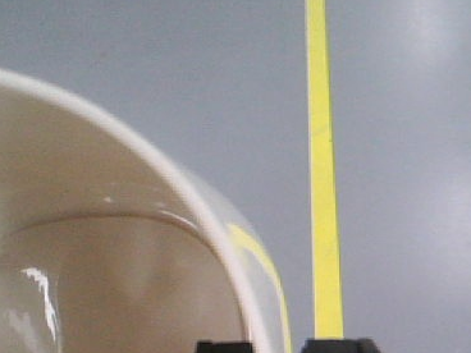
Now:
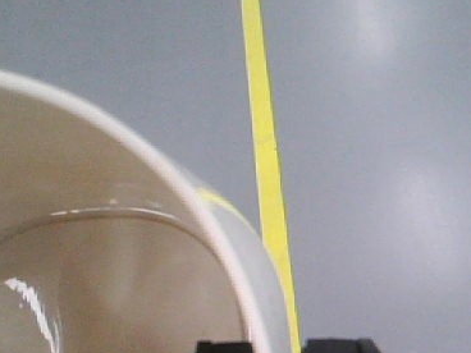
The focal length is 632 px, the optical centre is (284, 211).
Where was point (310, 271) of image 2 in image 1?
[357, 265]
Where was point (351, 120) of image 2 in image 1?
[408, 118]
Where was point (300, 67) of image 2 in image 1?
[360, 61]
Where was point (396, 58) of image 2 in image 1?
[458, 58]
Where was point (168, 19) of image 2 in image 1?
[232, 7]
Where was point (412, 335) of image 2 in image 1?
[456, 337]
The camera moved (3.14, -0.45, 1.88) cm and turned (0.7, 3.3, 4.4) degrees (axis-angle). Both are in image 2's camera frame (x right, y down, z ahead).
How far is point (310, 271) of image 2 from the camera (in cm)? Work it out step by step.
Match in image 1: (357, 265)
Lens distortion: small
With the camera's turn undone = (357, 265) rotated by (-0.7, -3.3, -4.4) degrees = (325, 268)
Shift in x = 325 - 310 = 15 px
Pixels from centre = 325 - 284 = 41 px
Depth = (focal length × move right - pixels from centre × move ahead) / shift = (632 × 3.14 - 41 × 1.88) / 15 = (1984.48 - 77.08) / 15 = 1907.4 / 15 = 127.2 cm
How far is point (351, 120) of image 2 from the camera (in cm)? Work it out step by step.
Match in image 1: (408, 118)
Lens distortion: small
With the camera's turn undone = (408, 118) rotated by (-0.7, -3.3, -4.4) degrees = (363, 119)
Shift in x = 363 - 351 = 12 px
Pixels from centre = 363 - 284 = 79 px
Depth = (focal length × move right - pixels from centre × move ahead) / shift = (632 × 3.14 - 79 × 1.88) / 12 = (1984.48 - 148.52) / 12 = 1835.96 / 12 = 153.0 cm
